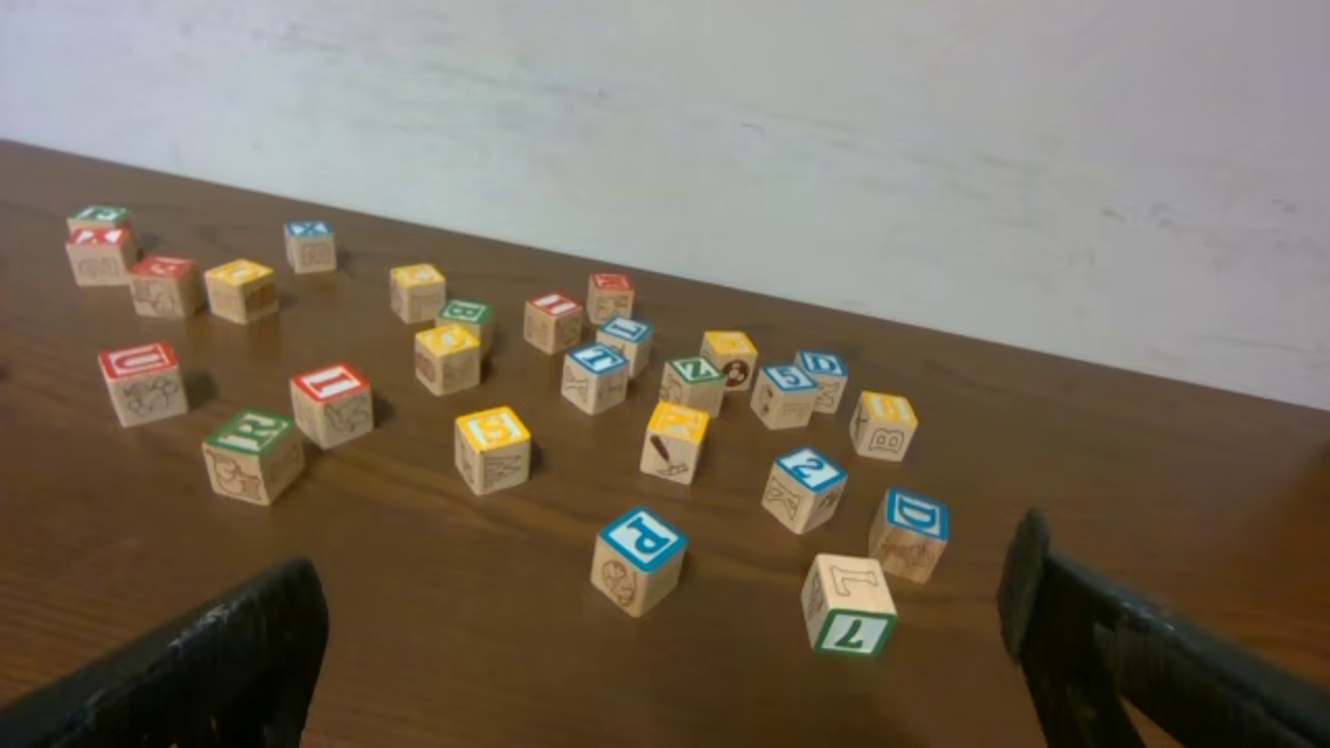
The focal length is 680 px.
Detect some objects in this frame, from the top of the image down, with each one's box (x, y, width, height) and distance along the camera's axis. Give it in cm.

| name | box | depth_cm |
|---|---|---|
| wooden alphabet block | [285, 220, 52, 54] | 50.9 |
| wooden alphabet block | [206, 260, 72, 64] | 43.3 |
| wooden alphabet block | [391, 264, 56, 60] | 47.2 |
| wooden alphabet block | [588, 274, 46, 50] | 50.8 |
| wooden alphabet block | [524, 293, 58, 60] | 46.2 |
| wooden alphabet block | [416, 324, 66, 71] | 40.0 |
| wooden alphabet block | [700, 330, 59, 61] | 45.7 |
| wooden alphabet block | [100, 343, 87, 83] | 34.0 |
| wooden alphabet block | [561, 343, 69, 73] | 40.7 |
| wooden alphabet block | [659, 355, 66, 63] | 41.7 |
| wooden alphabet block | [291, 364, 83, 85] | 34.6 |
| wooden alphabet block | [750, 366, 69, 64] | 42.8 |
| wooden alphabet block | [850, 391, 69, 70] | 42.0 |
| wooden alphabet block | [640, 403, 69, 81] | 36.7 |
| wooden alphabet block | [455, 407, 77, 88] | 33.3 |
| wooden alphabet block | [202, 409, 103, 96] | 30.2 |
| wooden alphabet block | [763, 447, 85, 87] | 34.9 |
| wooden alphabet block | [869, 488, 81, 96] | 33.0 |
| wooden alphabet block | [590, 507, 98, 110] | 28.7 |
| wooden alphabet block | [802, 555, 96, 102] | 28.2 |

